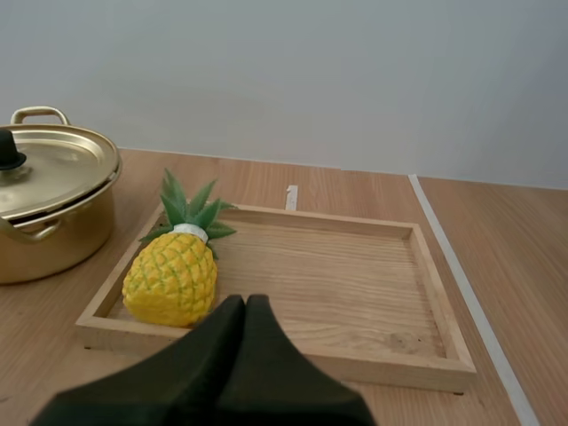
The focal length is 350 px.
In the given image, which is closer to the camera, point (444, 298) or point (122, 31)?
point (444, 298)

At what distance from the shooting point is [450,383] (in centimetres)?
22.3

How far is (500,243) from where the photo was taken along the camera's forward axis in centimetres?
36.6

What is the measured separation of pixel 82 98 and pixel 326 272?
39.9cm

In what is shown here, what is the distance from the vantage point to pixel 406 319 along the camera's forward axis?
0.266 m

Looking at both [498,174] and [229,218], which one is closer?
[229,218]

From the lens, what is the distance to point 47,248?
0.262 metres

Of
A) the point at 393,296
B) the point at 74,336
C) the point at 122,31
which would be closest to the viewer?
the point at 74,336

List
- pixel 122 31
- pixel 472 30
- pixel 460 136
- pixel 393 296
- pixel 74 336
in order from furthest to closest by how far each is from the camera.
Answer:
pixel 460 136, pixel 122 31, pixel 472 30, pixel 393 296, pixel 74 336

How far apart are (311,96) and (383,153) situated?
0.410 ft

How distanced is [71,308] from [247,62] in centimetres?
31.9

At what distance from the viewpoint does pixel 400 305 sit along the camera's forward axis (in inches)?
10.90

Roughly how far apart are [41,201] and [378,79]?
1.199 feet

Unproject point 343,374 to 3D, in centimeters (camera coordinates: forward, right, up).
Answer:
(22.7, 3.7, -10.5)

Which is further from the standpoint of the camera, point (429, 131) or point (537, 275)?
point (429, 131)

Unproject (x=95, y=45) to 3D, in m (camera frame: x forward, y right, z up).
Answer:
(0.411, -0.233, 0.207)

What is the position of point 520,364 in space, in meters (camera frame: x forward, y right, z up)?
(0.249, 0.170, -0.108)

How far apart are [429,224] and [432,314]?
0.141 m

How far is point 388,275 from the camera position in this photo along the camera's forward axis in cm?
30.4

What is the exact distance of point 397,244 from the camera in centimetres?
34.0

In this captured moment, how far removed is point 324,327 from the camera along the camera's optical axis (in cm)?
25.5

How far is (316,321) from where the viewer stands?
0.850 ft

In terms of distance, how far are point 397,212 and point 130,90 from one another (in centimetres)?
37.0
